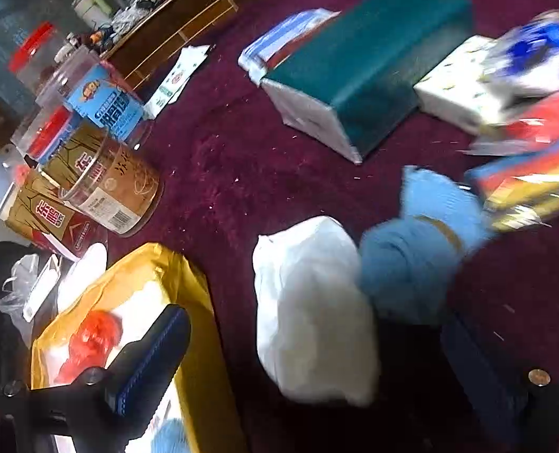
Q: Quick one: depth of pixel (263,120)? In centimetres, please. Answer in a sentence.
A: From the viewpoint of this photo, pixel (263,120) is 27.8 cm away.
Q: Pixel (340,407) from pixel (263,120), distance? In centimetres, please. Answer in a sentence.
A: As the crow flies, pixel (340,407) to pixel (263,120) is 23.4 cm.
Q: Judge whether pixel (330,111) lies more than 7 cm away from the camera. (Y/N)
A: Y
Q: Which one is more distant from the lens: pixel (200,5) or pixel (322,450)? Answer in a sentence.
A: From the camera's viewpoint, the farther of pixel (200,5) and pixel (322,450) is pixel (200,5).
